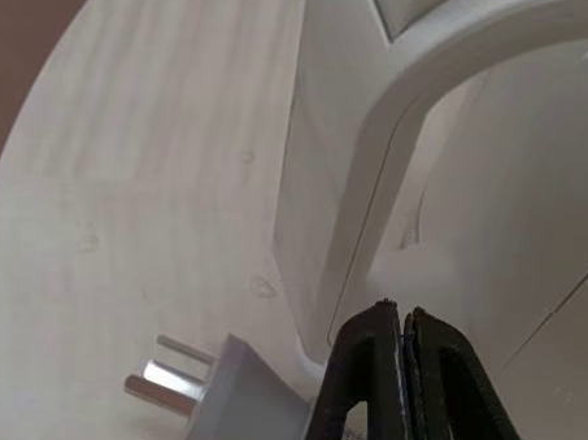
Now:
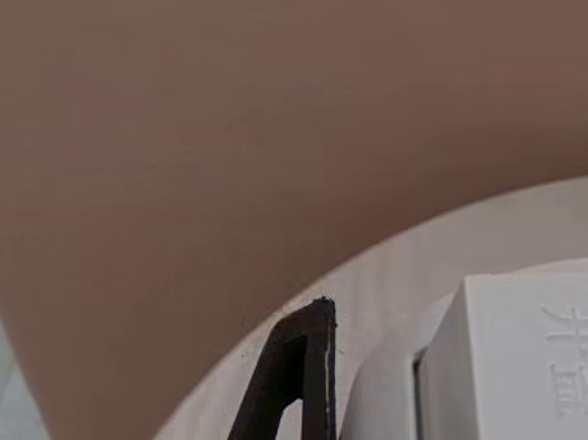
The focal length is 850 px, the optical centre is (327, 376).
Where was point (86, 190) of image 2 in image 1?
out of view
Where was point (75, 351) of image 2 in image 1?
out of view
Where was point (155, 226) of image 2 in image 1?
out of view
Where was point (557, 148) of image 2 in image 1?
out of view
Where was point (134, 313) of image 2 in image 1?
out of view
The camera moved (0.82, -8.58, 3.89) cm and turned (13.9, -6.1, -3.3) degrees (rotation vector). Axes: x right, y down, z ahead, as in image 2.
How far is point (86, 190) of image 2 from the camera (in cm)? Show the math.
In image 1: out of view, so can't triangulate
Depth ≈ 51.1 cm
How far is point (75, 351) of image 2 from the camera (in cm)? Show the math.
In image 1: out of view, so can't triangulate
Depth ≈ 64.0 cm
